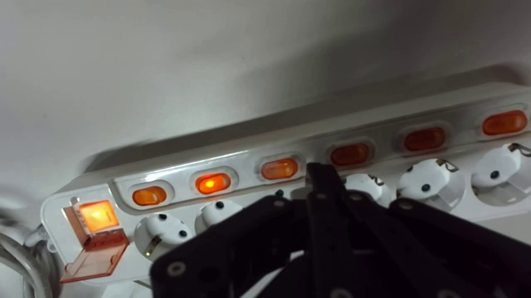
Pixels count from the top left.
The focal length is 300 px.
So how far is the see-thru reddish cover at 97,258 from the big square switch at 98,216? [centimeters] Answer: 2.7 centimeters
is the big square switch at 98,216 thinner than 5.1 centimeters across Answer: yes
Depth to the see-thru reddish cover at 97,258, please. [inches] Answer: 7.5 inches
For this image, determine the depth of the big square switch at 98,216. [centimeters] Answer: 19.9 centimeters
